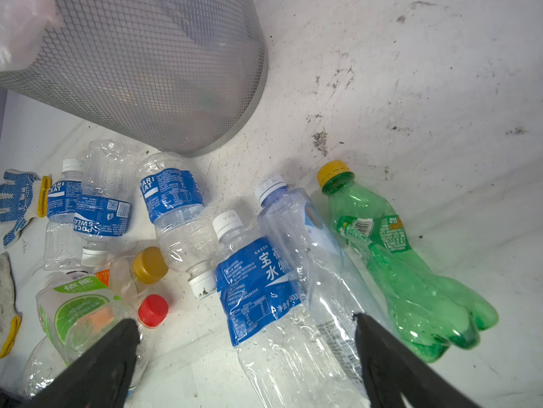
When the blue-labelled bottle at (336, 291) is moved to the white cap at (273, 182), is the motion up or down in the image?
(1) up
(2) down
(1)
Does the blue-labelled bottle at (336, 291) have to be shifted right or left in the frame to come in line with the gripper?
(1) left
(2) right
(1)
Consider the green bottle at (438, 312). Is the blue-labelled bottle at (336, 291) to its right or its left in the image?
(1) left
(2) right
(1)
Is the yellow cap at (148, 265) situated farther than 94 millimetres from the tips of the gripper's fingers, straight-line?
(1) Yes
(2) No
(1)
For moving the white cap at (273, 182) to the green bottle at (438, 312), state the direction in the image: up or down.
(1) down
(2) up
(1)
